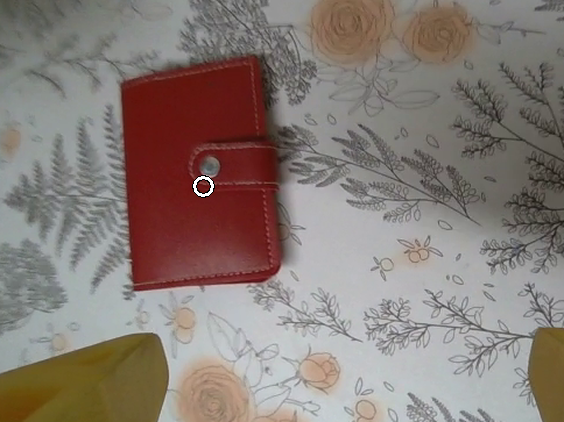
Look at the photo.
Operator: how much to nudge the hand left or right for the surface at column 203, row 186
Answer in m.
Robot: Left 0.064 m
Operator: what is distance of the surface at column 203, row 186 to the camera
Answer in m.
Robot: 0.210 m
